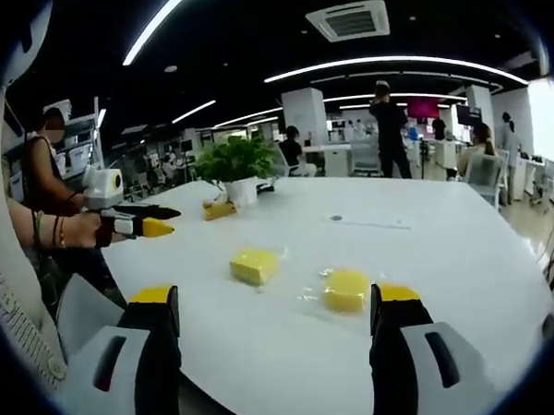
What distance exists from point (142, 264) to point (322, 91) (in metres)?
6.365

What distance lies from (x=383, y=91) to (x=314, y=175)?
187.2cm

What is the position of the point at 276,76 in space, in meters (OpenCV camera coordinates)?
(-0.003, -2.965, 3.679)

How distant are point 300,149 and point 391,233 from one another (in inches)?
111.29

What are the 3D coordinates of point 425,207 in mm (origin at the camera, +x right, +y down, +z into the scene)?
(559, 2, 581)

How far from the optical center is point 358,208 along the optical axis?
676 millimetres

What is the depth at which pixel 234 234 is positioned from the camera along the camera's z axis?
2.088ft

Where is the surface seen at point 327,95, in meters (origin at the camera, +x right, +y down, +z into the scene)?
(1.617, -3.566, 5.334)

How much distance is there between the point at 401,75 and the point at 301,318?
20.081 ft

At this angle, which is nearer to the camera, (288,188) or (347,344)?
(347,344)

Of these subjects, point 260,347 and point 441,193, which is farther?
point 441,193

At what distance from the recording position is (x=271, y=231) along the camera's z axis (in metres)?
0.619

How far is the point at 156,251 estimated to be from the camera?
575 millimetres

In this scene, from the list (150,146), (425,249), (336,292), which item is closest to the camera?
(336,292)

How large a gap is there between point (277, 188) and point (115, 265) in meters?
0.903

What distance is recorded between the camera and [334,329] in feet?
0.833

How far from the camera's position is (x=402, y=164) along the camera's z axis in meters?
2.333

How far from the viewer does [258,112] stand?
548.9cm

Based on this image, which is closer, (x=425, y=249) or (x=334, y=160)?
(x=425, y=249)

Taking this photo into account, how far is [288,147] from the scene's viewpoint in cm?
307.9

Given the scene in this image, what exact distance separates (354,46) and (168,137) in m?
5.552

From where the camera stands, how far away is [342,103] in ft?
17.724

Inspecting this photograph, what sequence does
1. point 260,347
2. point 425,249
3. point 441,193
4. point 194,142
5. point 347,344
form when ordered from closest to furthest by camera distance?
point 347,344 < point 260,347 < point 425,249 < point 441,193 < point 194,142
